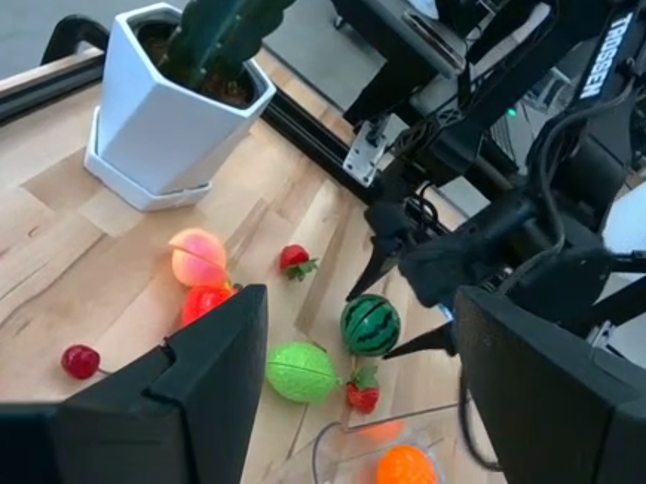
Question: If this photo were rotated 90 degrees counterclockwise, would the small red cherry at (79, 358) be above or below the strawberry at (363, 389)? Return JSON.
Answer: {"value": "below"}

Question: If someone looked at this image through the back of the sheet, on which side of the small red cherry at (79, 358) would they see the strawberry at (363, 389), right or left? Return JSON.
Answer: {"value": "left"}

